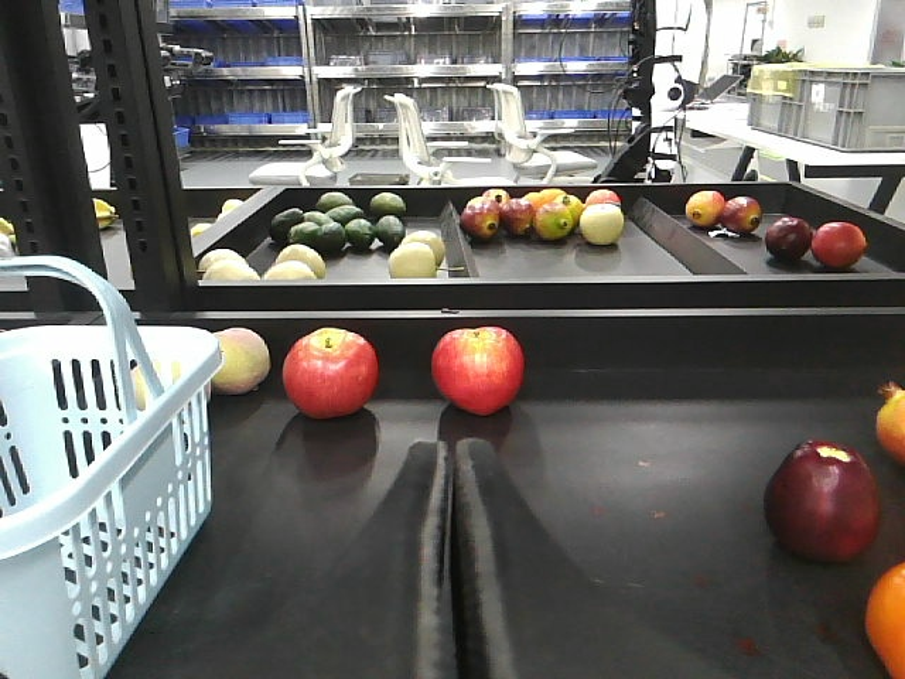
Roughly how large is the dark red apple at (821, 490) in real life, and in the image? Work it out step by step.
Actual size ≈ 8.3 cm
Edges: (821, 442), (821, 560)
Size in pixels = 560 - 442 = 118 px
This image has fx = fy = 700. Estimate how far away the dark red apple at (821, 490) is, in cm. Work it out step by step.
Depth = focal length · actual size / size in pixels = 700 · 8.3 / 118 = 49.2 cm
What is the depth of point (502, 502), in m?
0.09
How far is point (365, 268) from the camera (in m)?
1.22
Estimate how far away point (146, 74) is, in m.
0.79
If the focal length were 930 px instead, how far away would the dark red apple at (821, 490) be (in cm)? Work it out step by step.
Depth = focal length · actual size / size in pixels = 930 · 8.3 / 118 = 65.4 cm
